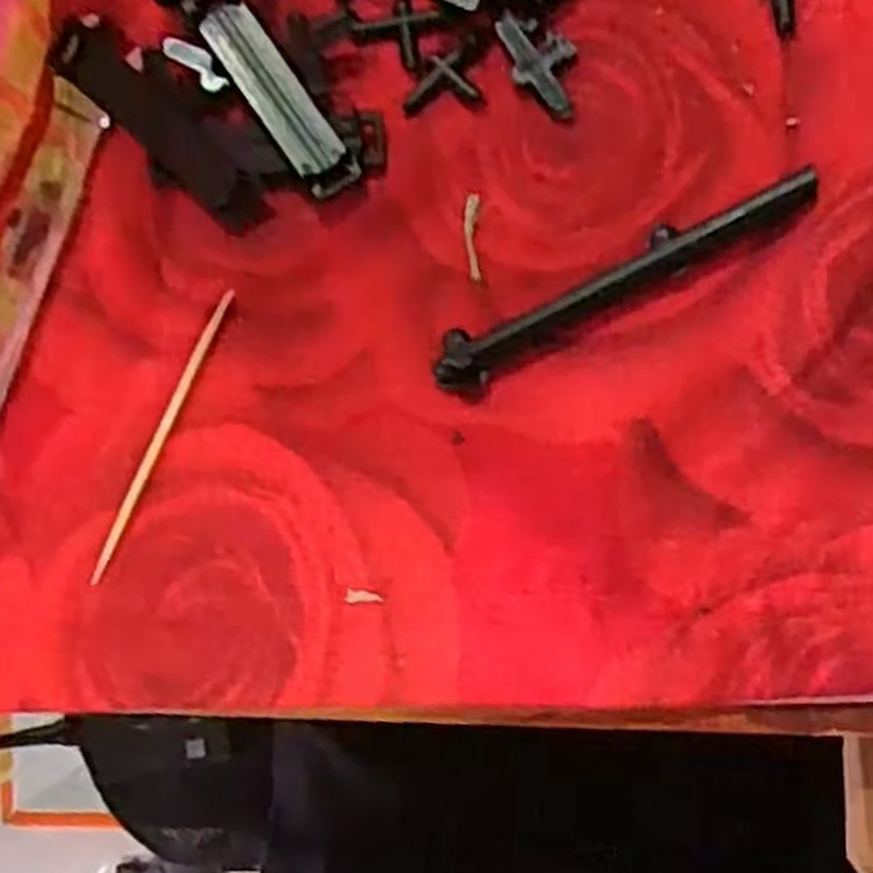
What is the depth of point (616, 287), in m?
0.208
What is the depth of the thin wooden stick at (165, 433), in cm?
21.6
